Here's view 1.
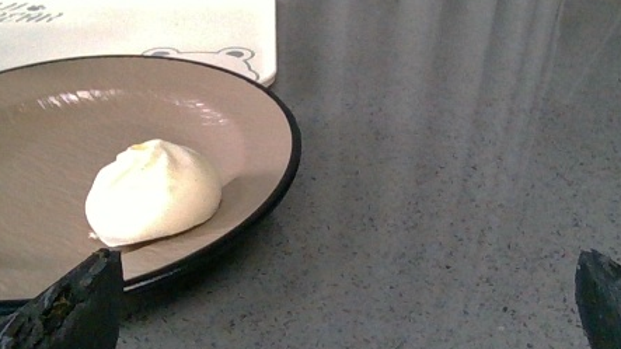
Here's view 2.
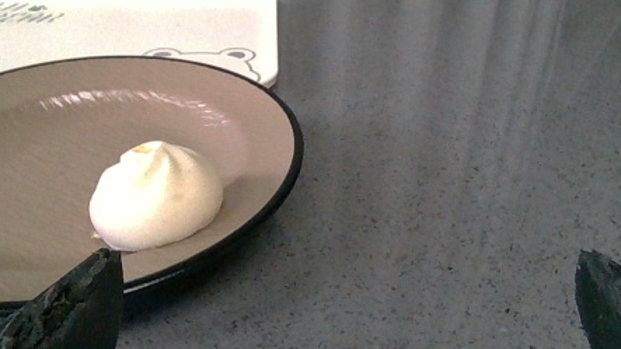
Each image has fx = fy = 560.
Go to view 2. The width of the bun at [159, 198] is 6.0 centimeters.
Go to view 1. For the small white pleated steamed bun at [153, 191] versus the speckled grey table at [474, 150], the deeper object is the speckled grey table.
